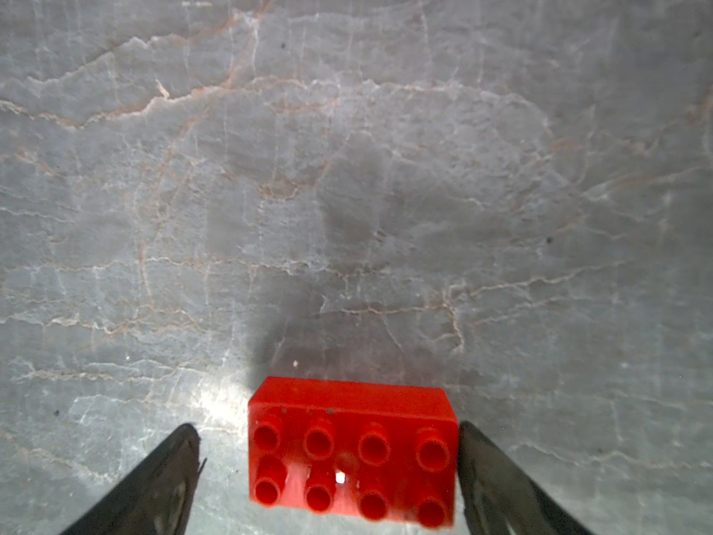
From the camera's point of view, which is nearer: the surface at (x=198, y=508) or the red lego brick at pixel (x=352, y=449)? red lego brick at pixel (x=352, y=449)
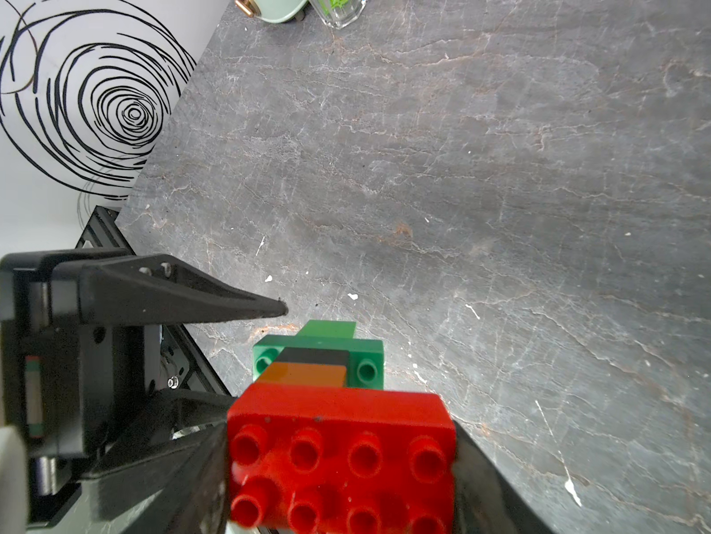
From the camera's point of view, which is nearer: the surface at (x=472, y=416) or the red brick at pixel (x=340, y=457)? red brick at pixel (x=340, y=457)
